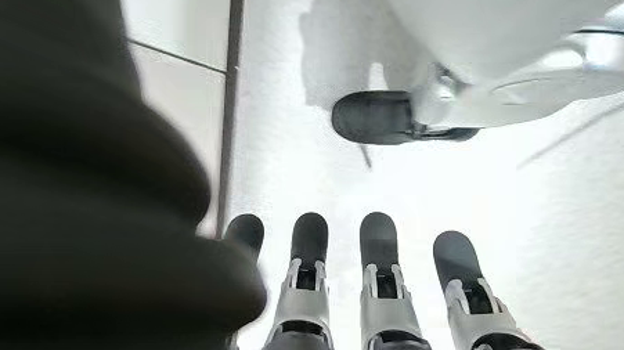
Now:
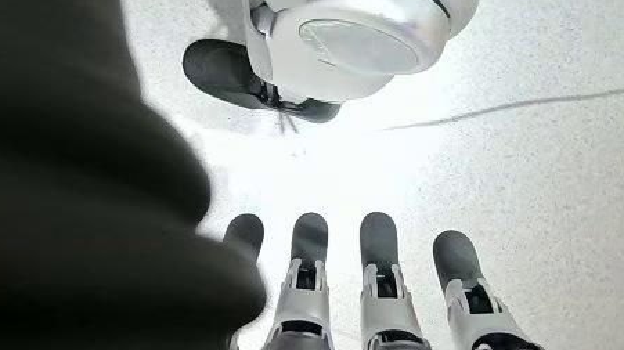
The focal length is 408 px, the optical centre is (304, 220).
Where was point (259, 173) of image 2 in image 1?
[418, 201]
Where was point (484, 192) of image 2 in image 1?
out of view
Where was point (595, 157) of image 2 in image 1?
out of view
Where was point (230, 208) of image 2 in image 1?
hidden
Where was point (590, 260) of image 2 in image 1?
out of view
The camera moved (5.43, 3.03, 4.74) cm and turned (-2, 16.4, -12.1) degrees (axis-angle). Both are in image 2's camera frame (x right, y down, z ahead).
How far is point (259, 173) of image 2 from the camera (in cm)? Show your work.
Same point in image 1: (418, 201)
Lens distortion: small
Without the rotation = (418, 201) rotated by (2, -16.4, 12.1) degrees = (302, 199)
Parallax in x = 302 - 259 = 43 px
Pixels from centre = 302 - 304 = -2 px
Depth = (focal length * move right - pixels from centre * move ahead) / parallax = (408 * 5.43 - (-2) * 4.74) / 43 = (2215.44 - (-9.48)) / 43 = 2224.92 / 43 = 51.7 cm
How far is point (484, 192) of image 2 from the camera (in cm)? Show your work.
Same point in image 1: out of view, so can't triangulate
Depth by eye ~ 53.9 cm
